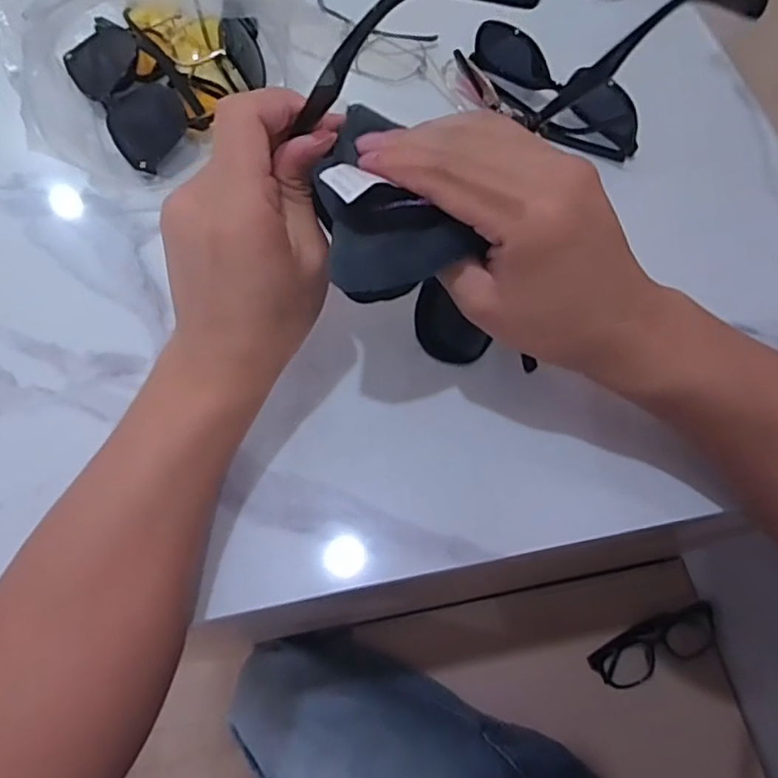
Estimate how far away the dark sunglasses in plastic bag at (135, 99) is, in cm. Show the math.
Opposite edges: (87, 37), (176, 144)
True size ≈ 10.4 cm
Size in the image = √((176 − 87)² + (144 − 37)²) = 139 px
Focal length ≈ 570 px
Distance from the camera = focal length × true size / size in the image = 570 × 10.4 / 139 = 42.6 cm
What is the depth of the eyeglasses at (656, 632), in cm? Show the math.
Opposite edges: (592, 670), (713, 611)
True size ≈ 14.9 cm
Size in the image = √((713 − 592)² + (670 − 611)²) = 135 px
Distance from the camera = focal length × true size / size in the image = 570 × 14.9 / 135 = 62.9 cm
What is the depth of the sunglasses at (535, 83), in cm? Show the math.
Opposite edges: (469, 55), (637, 146)
True size ≈ 13.8 cm
Size in the image = √((637 − 469)² + (146 − 55)²) = 191 px
Distance from the camera = focal length × true size / size in the image = 570 × 13.8 / 191 = 41.2 cm
